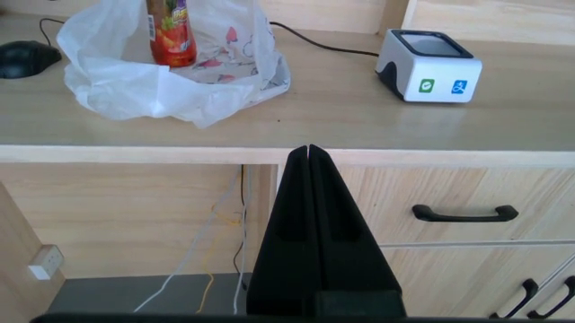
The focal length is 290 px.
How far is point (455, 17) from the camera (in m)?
0.624
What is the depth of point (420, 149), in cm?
28.5
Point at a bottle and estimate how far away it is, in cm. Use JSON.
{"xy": [172, 43], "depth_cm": 40.3}
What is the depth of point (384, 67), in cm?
39.8
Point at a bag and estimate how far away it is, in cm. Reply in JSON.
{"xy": [163, 92], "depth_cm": 23.3}
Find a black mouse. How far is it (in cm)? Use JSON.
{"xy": [27, 56], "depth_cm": 36.7}
